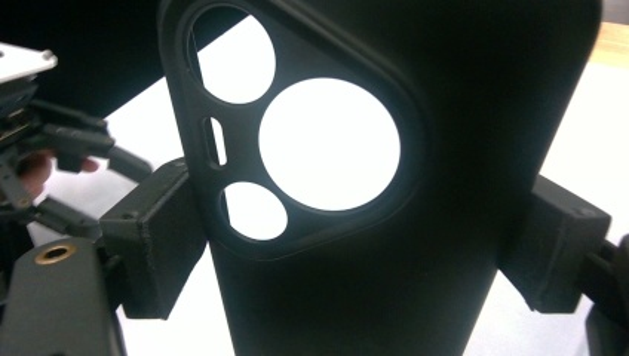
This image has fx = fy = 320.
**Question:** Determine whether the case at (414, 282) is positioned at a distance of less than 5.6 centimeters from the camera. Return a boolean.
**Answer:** false

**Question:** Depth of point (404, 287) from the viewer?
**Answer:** about 8.5 centimeters

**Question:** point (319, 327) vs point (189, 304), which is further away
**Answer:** point (189, 304)

